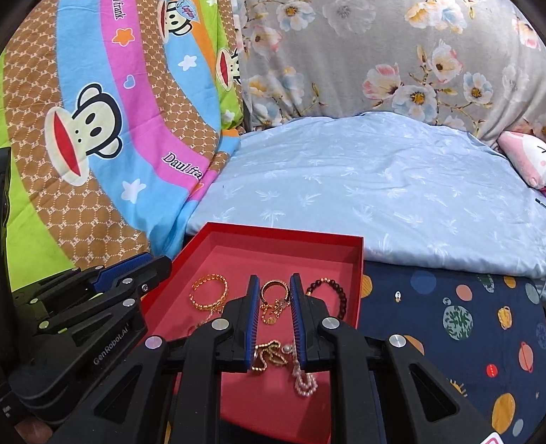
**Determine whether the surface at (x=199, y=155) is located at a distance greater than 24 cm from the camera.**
yes

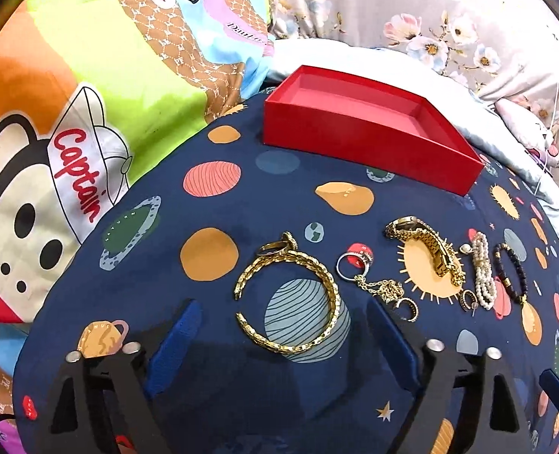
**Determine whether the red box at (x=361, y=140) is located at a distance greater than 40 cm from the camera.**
no

